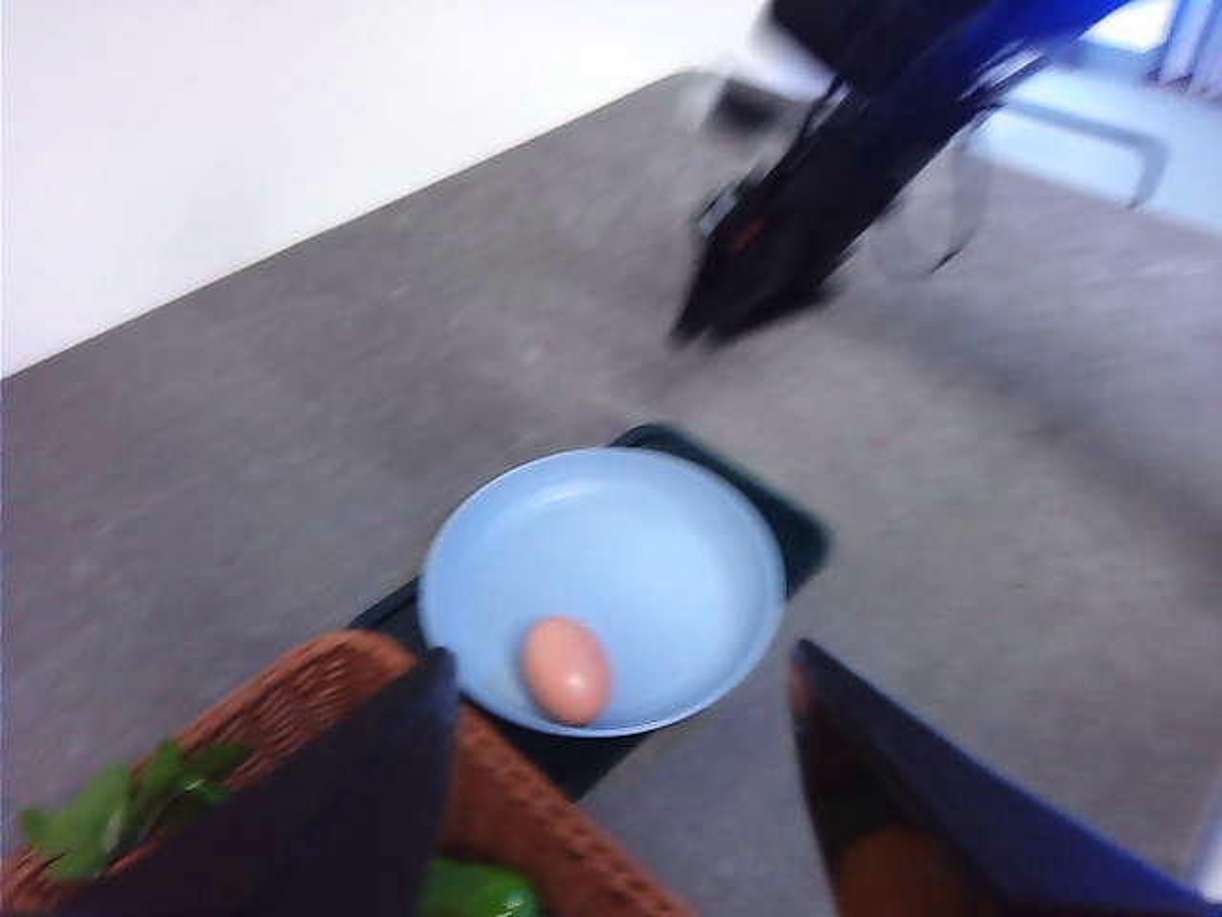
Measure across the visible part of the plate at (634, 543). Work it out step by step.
True size ≈ 21.0 cm
Edge pixels: (422, 592), (783, 592)
Size in the image = 783 − 422 = 361 px
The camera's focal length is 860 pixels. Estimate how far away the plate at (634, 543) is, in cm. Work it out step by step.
Depth = focal length × true size / size in the image = 860 × 21.0 / 361 = 50.0 cm
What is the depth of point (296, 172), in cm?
78.1
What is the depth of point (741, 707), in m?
0.474
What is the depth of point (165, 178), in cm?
69.7
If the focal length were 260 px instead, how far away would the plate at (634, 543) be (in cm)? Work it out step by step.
Depth = focal length × true size / size in the image = 260 × 21.0 / 361 = 15.1 cm
